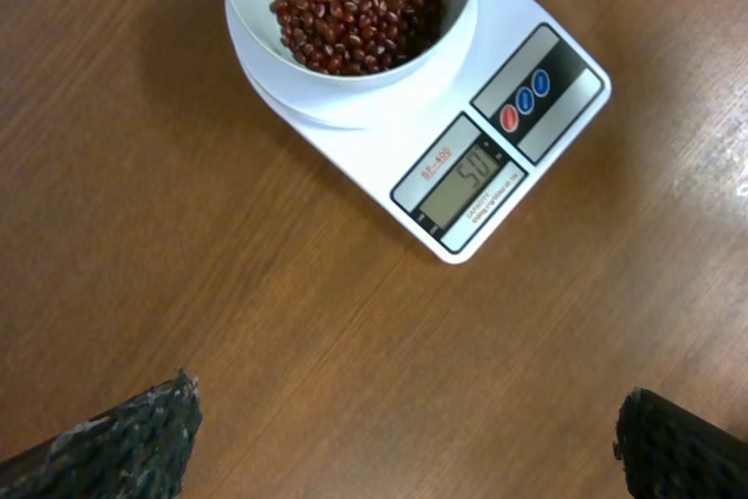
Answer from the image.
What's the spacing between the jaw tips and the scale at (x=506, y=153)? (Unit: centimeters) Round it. 21cm.
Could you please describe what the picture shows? A white bowl of small dark red beans rests on a white digital scale on a brown wooden surface, with two dark gripper fingers visible at the lower corners.
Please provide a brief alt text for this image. Bowl of red beans on a digital scale
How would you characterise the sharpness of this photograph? Slightly soft
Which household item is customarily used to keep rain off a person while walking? An umbrella
